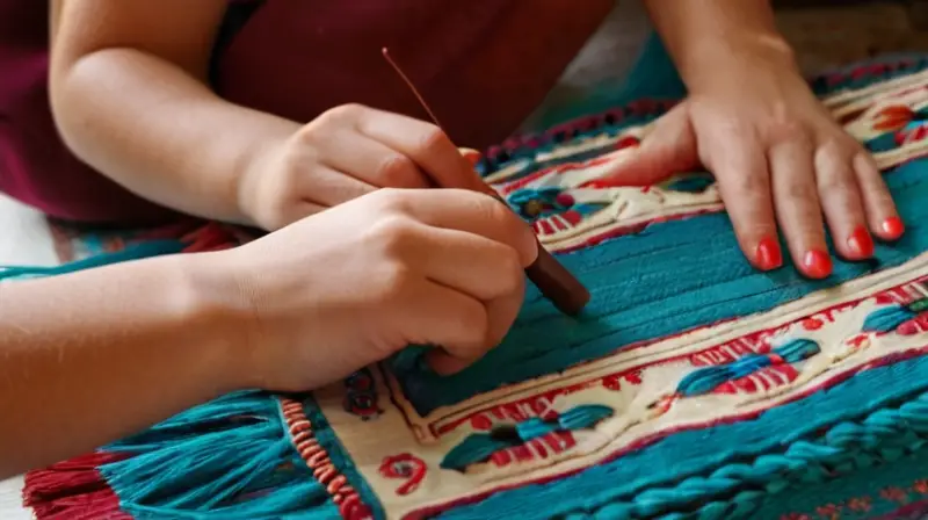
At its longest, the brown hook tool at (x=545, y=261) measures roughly 7.1 inches.
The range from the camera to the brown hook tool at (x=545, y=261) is 30.6 inches.
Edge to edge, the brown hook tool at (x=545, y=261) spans 0.7 inches.
